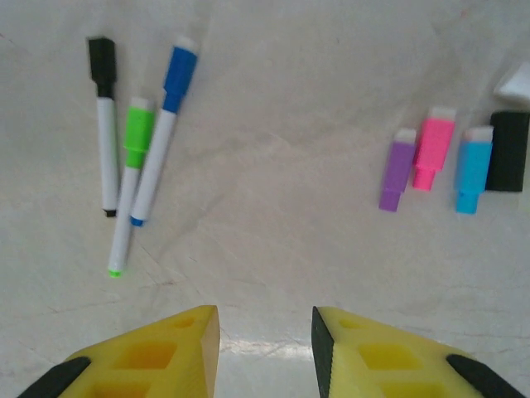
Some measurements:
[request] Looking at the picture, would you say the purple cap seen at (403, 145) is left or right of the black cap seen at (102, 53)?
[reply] Right
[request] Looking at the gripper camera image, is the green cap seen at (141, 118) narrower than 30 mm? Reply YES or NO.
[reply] YES
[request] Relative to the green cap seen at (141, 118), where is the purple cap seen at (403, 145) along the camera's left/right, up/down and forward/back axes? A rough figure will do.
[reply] Right 140 mm, then down 21 mm, then back 29 mm
